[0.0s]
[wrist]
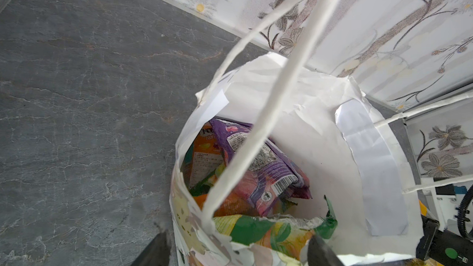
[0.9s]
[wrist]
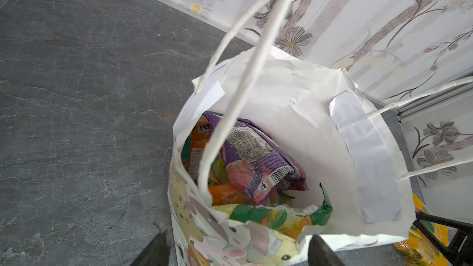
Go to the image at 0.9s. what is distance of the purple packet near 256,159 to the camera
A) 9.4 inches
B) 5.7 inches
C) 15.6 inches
A
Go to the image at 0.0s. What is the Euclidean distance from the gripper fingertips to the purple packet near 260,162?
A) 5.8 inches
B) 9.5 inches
A
